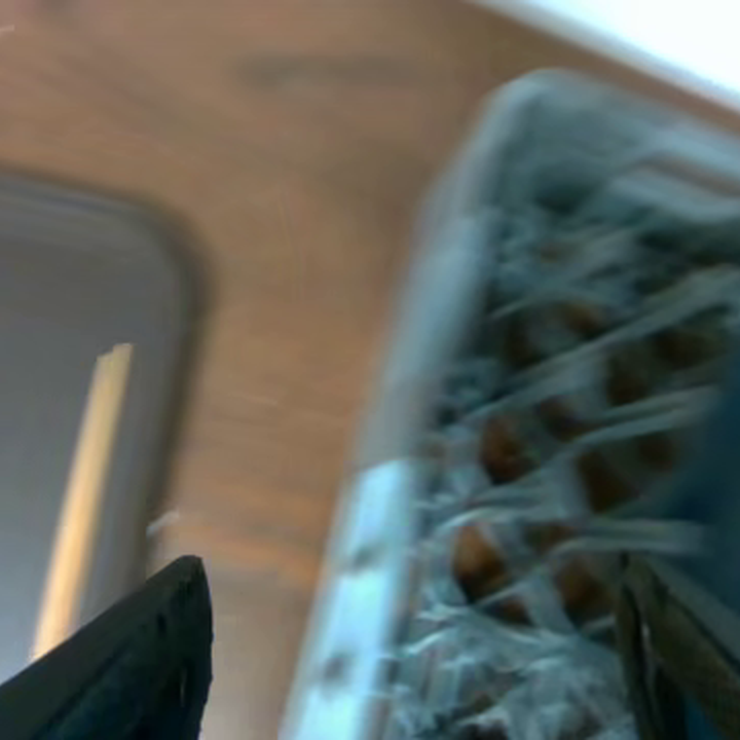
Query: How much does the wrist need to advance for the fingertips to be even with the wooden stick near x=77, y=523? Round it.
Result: 16 centimetres
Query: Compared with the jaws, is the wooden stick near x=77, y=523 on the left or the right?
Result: Left
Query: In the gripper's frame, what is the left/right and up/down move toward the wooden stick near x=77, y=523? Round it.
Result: Left by 14 centimetres, down by 11 centimetres
